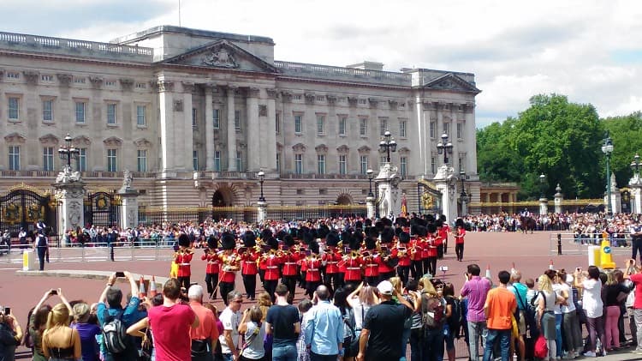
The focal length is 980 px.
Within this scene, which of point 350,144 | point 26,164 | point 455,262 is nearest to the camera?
point 455,262

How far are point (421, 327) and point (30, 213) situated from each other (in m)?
36.8

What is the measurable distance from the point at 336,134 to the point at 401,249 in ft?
181

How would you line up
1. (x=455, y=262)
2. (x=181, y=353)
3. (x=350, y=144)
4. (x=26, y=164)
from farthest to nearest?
1. (x=350, y=144)
2. (x=26, y=164)
3. (x=455, y=262)
4. (x=181, y=353)

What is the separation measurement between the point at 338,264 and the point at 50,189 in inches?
1740

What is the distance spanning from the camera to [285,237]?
21.8 m

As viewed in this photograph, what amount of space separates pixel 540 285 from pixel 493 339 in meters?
1.51

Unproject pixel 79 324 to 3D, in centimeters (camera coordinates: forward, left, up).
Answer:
(1038, 256, -152)

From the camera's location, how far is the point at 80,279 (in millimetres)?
27547

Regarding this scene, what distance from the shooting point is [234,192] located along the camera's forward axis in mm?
69875

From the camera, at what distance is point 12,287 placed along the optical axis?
26.1 meters

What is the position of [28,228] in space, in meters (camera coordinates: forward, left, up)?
(46.97, 13.99, -2.29)

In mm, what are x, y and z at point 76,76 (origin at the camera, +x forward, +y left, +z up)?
(63469, 15805, 6698)

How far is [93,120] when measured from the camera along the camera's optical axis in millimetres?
64812

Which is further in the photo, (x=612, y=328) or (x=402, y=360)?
(x=612, y=328)

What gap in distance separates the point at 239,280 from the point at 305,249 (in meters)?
5.69

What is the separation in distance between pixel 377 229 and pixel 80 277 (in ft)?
29.0

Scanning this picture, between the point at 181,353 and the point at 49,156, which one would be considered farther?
the point at 49,156

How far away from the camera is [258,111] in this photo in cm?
7181

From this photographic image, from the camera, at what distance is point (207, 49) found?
6819cm

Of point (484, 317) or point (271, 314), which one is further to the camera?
point (484, 317)

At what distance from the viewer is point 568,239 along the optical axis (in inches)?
1465

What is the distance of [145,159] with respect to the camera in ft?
221
